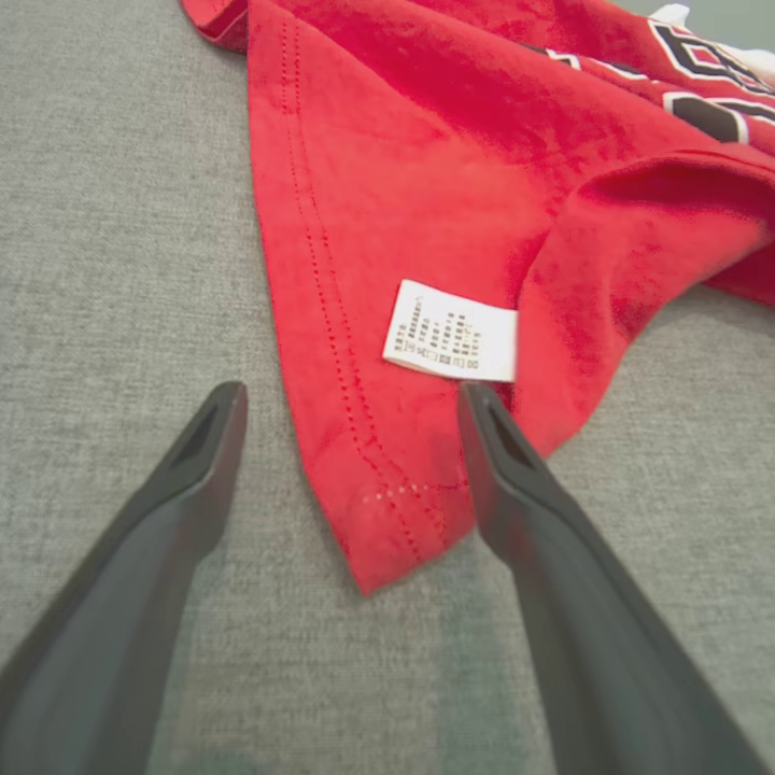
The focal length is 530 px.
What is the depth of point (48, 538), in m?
0.09
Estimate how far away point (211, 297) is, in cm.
12.8
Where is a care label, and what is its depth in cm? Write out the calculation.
Pixel: (452, 330)
Opposite edges: (392, 319), (514, 354)
Size in pixels = √((514 - 392)² + (354 - 319)²) = 127 px
Real size ≈ 3.1 cm
Depth = focal length × real size / size in pixels = 530 × 3.1 / 127 = 12.9 cm
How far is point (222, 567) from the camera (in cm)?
9.5
